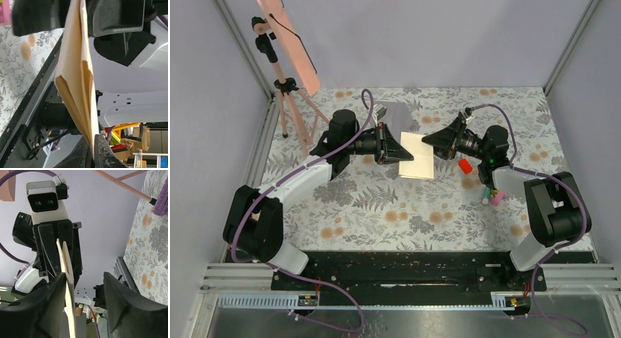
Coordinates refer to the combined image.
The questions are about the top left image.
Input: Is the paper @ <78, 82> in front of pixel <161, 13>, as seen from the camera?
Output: yes
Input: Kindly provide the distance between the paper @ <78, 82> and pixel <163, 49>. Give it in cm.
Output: They're about 25.5cm apart.
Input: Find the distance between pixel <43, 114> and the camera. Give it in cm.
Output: The depth is 57.6cm.
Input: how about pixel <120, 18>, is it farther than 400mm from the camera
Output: no
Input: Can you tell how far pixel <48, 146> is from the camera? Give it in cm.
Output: I'd say 60.4cm.
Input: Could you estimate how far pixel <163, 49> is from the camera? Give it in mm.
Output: Depth: 330mm.
